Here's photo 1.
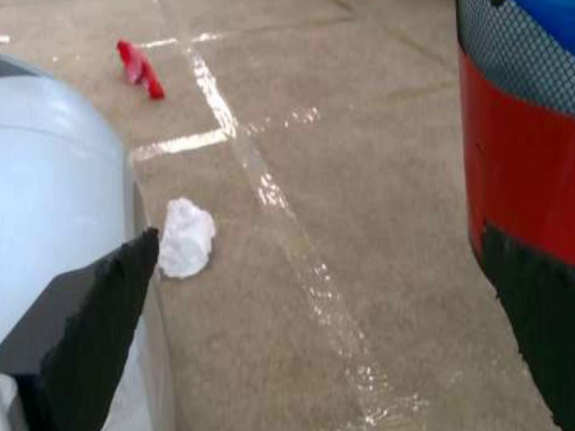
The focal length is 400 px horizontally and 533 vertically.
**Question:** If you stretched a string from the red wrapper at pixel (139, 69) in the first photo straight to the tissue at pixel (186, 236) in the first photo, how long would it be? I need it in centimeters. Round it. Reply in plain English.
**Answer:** Around 60 cm, point to point.

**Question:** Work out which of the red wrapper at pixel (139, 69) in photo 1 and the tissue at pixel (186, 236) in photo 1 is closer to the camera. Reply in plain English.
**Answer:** It looks like the tissue is nearer.

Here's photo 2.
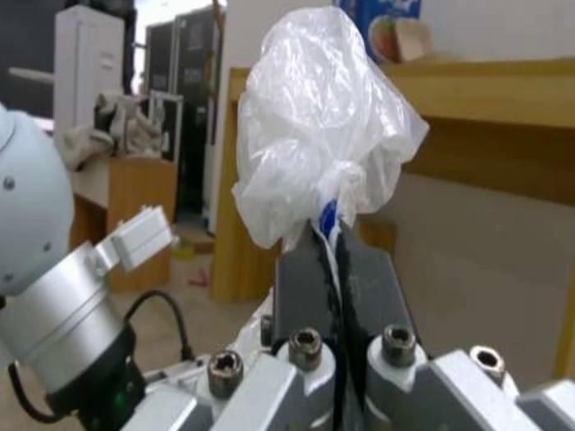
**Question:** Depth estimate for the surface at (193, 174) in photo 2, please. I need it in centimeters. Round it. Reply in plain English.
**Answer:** Maybe 350 cm.

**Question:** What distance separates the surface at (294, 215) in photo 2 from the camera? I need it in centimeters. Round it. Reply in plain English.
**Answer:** The depth is 15 cm.

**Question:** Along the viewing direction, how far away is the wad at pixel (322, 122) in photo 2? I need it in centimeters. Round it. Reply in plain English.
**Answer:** Estimated at 15 cm.

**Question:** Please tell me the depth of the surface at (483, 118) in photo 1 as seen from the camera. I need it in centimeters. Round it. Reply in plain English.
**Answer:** Estimated at 34 cm.

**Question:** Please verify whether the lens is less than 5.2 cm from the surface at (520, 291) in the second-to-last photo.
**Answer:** No.

